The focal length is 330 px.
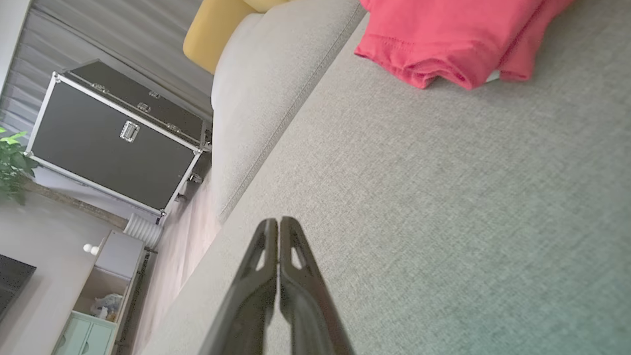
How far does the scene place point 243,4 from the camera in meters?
2.472

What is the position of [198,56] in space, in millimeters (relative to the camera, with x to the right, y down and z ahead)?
(-930, -968, 2580)

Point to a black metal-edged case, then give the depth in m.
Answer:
[115,137], 2.393 m

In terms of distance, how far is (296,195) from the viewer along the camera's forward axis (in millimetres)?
286

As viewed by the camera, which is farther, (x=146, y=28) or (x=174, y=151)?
(x=146, y=28)

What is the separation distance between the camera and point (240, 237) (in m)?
0.343

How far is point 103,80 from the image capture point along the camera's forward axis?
8.364ft

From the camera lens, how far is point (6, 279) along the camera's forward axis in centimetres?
206.3

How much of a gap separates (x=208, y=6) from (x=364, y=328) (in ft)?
9.060

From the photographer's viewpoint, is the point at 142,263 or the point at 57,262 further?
the point at 142,263

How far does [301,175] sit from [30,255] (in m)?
3.266

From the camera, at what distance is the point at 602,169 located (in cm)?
12.8

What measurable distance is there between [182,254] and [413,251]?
226.1 centimetres

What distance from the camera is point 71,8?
289.7 cm

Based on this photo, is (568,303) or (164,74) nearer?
(568,303)

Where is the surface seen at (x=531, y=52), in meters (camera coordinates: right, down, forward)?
(0.095, -0.055, 0.157)

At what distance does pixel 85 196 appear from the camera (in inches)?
131.38

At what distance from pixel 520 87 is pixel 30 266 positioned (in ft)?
10.694
